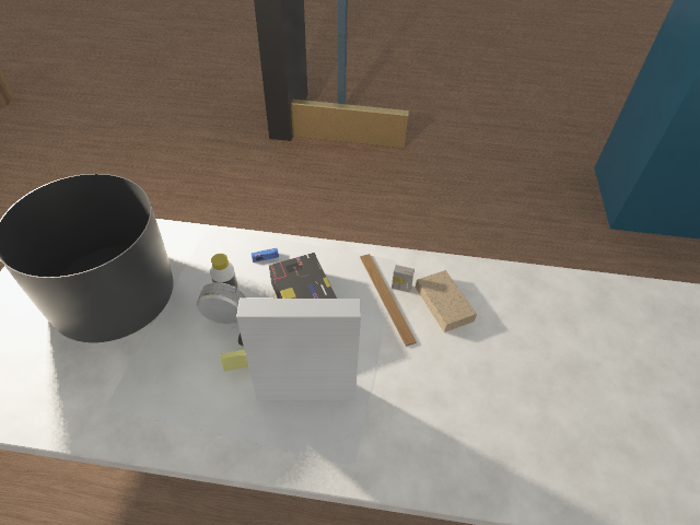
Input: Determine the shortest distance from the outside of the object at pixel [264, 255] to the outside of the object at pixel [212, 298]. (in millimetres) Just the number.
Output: 120
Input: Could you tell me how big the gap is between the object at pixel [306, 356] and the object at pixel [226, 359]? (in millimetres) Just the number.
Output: 37
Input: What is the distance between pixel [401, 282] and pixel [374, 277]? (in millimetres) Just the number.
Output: 63
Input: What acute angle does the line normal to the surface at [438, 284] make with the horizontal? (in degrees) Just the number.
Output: 90
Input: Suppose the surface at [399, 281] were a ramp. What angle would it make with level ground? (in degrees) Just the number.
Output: 90
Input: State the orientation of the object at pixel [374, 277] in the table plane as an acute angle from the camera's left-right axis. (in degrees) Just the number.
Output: 69
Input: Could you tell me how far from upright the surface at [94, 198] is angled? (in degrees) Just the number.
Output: 1
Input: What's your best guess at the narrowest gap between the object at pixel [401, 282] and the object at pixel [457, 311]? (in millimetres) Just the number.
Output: 7
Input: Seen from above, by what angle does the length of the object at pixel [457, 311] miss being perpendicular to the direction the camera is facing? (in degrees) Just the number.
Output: 67
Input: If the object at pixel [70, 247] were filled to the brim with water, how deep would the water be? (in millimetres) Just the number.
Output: 184
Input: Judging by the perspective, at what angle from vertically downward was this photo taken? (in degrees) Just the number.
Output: 41
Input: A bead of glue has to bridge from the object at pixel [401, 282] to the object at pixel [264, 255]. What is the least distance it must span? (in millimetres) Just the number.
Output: 241
